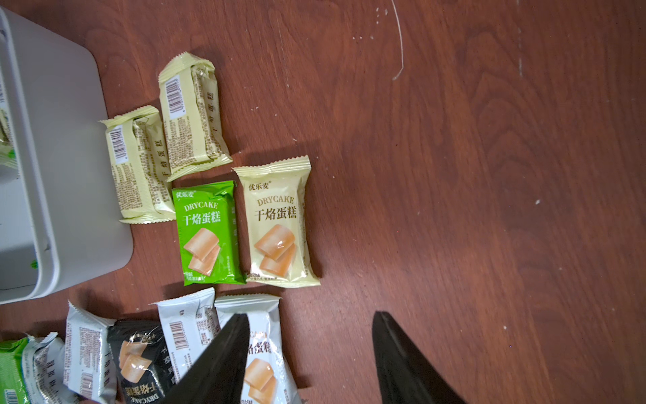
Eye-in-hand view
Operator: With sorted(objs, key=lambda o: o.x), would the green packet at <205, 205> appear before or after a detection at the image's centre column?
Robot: before
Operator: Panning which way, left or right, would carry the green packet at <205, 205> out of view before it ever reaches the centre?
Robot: right
